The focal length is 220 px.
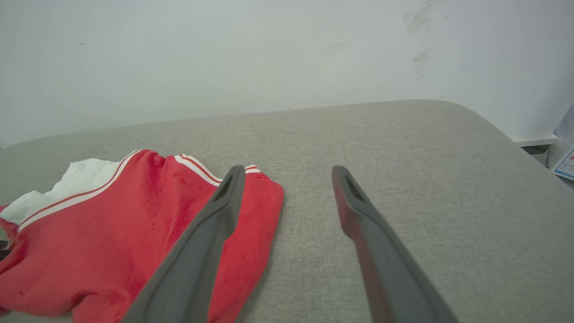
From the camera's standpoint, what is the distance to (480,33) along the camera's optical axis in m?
0.507

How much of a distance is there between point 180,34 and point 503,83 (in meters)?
0.869

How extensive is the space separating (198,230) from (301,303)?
14.0 cm

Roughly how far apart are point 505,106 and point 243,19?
778mm

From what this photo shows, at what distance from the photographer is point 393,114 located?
0.379 meters

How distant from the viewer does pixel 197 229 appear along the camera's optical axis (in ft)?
0.236

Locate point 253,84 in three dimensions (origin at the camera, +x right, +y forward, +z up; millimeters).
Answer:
(-89, 596, 204)

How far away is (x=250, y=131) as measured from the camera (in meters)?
0.373

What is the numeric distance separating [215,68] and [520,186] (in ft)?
2.038

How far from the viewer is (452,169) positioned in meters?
0.263

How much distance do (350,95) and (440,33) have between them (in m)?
0.248

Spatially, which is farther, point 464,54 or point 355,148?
point 464,54

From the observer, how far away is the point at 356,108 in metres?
0.417

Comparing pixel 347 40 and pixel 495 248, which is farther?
pixel 347 40

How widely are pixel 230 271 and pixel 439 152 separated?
0.291 meters

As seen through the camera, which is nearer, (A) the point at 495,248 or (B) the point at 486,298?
(B) the point at 486,298

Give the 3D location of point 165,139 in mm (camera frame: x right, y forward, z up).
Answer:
(-212, 383, 34)

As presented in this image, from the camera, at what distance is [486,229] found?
20.0 cm

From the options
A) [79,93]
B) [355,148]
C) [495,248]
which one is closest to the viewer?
[495,248]

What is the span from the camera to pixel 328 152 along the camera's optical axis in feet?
0.994

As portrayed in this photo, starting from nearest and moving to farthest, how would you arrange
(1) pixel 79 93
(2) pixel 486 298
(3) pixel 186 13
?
(2) pixel 486 298
(3) pixel 186 13
(1) pixel 79 93

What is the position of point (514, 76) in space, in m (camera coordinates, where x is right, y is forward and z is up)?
(0.624, 0.566, 0.227)

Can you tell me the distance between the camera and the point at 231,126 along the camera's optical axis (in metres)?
0.403
